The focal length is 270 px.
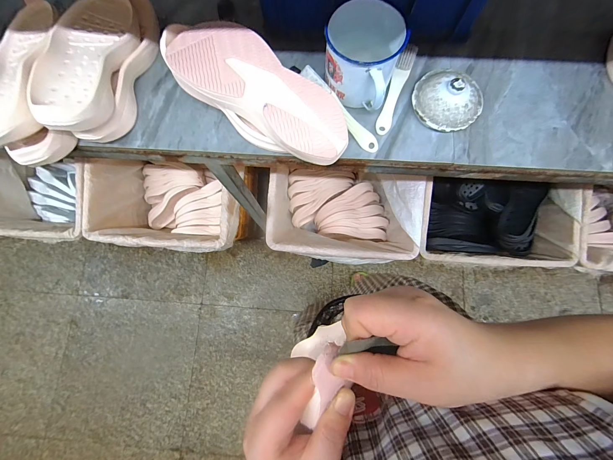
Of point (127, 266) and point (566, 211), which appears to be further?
point (127, 266)

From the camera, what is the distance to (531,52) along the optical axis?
450 mm

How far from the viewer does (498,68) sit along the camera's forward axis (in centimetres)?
44.5

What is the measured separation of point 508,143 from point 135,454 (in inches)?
68.88

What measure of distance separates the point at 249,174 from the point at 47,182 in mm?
787

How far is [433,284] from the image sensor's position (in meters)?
1.308

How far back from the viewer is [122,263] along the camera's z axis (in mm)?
1383

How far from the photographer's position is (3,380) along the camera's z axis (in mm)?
1318

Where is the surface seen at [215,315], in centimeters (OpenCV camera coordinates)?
(-44.0, 41.2, 131.8)

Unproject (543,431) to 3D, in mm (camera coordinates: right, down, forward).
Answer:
(131, 111, 151)

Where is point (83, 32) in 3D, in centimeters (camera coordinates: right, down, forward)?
(-33.8, -29.9, 41.6)

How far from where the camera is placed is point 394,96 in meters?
0.429

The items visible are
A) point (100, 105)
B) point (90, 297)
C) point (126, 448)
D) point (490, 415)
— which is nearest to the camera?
point (490, 415)

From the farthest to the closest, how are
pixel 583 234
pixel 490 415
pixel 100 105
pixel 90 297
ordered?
pixel 90 297 → pixel 583 234 → pixel 100 105 → pixel 490 415

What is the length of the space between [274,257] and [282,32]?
101.7 centimetres

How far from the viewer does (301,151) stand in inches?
13.97

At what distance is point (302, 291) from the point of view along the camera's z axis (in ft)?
4.279

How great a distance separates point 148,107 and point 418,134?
43.4 centimetres

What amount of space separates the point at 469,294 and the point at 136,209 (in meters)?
1.509

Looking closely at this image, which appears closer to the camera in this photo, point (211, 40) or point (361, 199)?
point (211, 40)

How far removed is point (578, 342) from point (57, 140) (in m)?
0.628

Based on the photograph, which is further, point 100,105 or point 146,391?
point 146,391

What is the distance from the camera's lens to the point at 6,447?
4.175 feet
